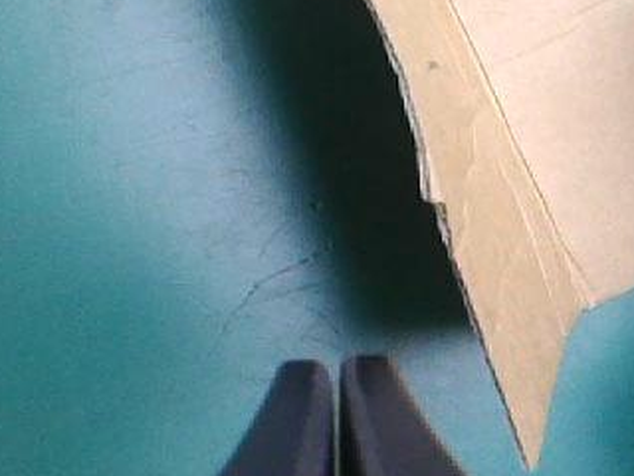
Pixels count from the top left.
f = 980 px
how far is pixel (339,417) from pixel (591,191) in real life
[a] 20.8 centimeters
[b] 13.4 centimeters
a
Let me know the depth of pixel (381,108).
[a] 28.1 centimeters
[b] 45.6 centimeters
a
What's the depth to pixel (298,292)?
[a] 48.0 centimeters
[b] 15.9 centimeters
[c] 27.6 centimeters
c
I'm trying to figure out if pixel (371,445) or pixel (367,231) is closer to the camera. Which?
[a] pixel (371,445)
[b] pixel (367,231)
a
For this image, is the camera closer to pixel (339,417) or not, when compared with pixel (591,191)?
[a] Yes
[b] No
a
